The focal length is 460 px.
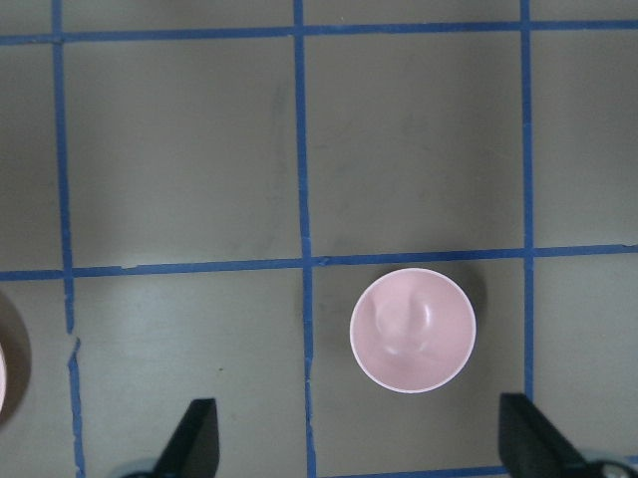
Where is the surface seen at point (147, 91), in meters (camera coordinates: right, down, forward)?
(-0.175, -0.152, 0.468)

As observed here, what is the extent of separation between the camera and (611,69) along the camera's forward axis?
48.6cm

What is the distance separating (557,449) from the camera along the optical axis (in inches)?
4.42

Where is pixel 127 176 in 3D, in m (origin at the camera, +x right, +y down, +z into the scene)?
(-0.197, -0.065, 0.473)

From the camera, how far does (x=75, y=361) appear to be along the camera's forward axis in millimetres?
480

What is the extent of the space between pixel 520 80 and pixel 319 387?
0.388m

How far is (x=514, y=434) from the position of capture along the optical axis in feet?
0.438

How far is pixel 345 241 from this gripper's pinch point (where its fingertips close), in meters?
0.331

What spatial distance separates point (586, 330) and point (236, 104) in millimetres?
444

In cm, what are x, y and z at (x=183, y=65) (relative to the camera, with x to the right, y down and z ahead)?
(-13.8, -17.8, 46.8)

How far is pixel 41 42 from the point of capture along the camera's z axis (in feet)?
1.515

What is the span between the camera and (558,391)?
504 millimetres

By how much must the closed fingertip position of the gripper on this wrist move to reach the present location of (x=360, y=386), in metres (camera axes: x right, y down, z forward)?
(0.031, 0.100, 0.336)

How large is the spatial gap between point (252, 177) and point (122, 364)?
238 millimetres

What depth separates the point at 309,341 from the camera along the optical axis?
49.1 cm

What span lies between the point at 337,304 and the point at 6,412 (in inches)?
14.33

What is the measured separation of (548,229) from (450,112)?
164mm

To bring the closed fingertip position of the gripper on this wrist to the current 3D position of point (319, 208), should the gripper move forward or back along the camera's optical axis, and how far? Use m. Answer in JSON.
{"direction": "forward", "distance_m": 0.322}

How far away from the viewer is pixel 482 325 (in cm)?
49.8

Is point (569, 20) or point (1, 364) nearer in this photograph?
point (1, 364)

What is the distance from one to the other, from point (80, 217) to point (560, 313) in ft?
1.693

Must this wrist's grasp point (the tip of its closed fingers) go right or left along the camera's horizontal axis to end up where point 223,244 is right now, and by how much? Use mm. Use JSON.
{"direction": "left", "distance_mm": 112}

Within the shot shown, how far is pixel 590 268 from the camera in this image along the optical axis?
49.7 cm
